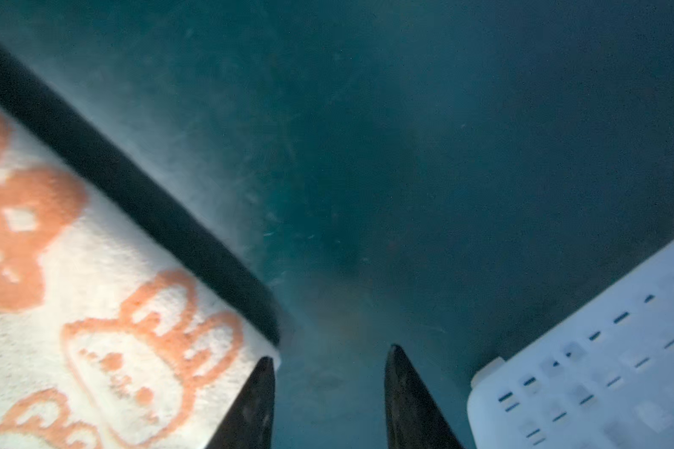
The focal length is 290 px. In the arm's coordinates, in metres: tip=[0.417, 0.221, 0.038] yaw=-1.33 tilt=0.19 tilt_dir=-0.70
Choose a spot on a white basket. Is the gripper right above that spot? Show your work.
White basket: pixel (603, 405)
Going straight down, the gripper lands at: (306, 324)
Gap right in the picture ~ 0.089 m
Gap up in the picture ~ -0.005 m
Picture right, in the arm's axes = (cos(yaw), sin(yaw)) = (cos(-1.33), sin(-1.33)) = (0.238, -0.971)
Picture up, in the arm's axes = (-sin(yaw), cos(yaw)) = (0.971, 0.238)
Move = gap right * picture right + gap up * picture up = 0.089 * (0.238, -0.971) + (-0.005) * (0.971, 0.238) = (0.016, -0.088) m
Goal = tip + move = (0.417, 0.221) + (0.016, -0.088) = (0.433, 0.133) m
Length of the move = sqrt(0.016**2 + (-0.088)**2) = 0.089 m
Lined up (within 0.02 m)? 0.089 >= 0.02, so no
